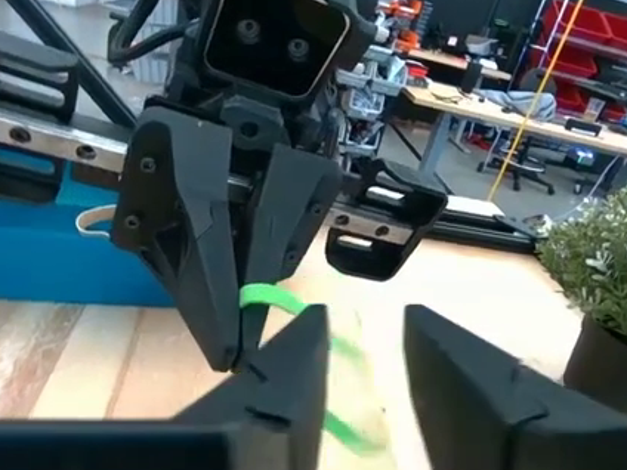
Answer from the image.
The camera is separated from point (379, 68) by 2040 mm.
Point (121, 169) lies at roughly 174 mm from the camera.
Point (164, 285) lies at a distance from point (379, 68) of about 2044 mm.
Taking point (164, 285) as the reference, point (604, 61) is farther away by 3526 mm.
Point (210, 102) is at a depth of 180 mm.
From where the picture was taken, point (68, 333) is about 350 mm away.
The distance separating point (210, 102) and point (121, 169) is roughly 41 mm.
Point (434, 420) is at a depth of 85 mm.
